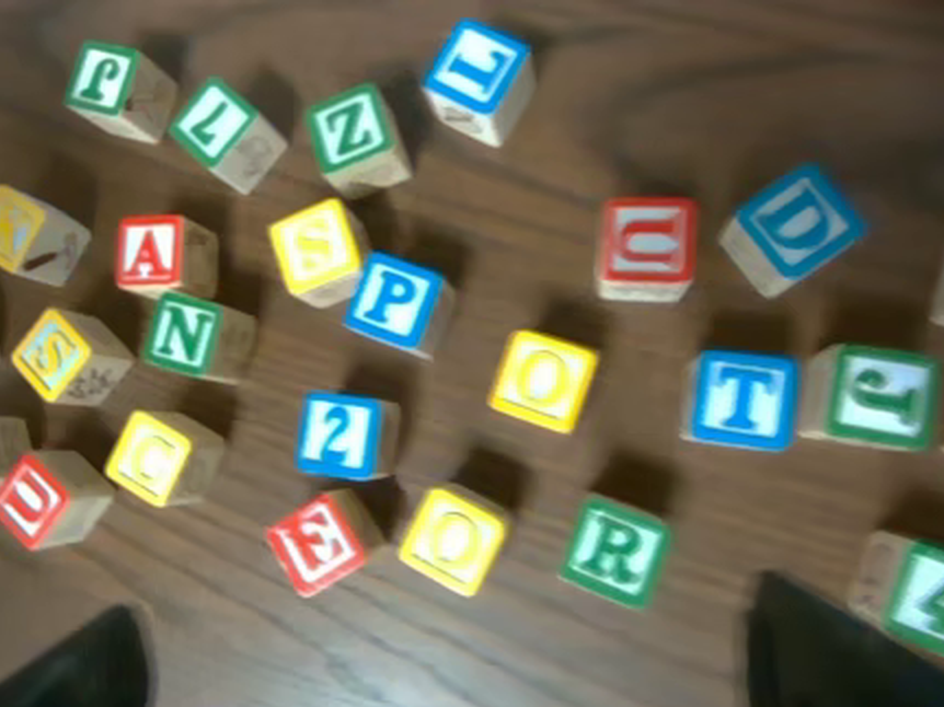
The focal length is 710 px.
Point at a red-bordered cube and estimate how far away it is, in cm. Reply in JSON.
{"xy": [645, 261], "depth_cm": 24.4}
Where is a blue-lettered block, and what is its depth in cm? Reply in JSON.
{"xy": [743, 384], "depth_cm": 23.3}
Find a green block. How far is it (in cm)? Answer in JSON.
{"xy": [620, 543], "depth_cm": 23.9}
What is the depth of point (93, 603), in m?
0.317
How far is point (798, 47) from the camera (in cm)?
26.6
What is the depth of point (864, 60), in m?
0.260
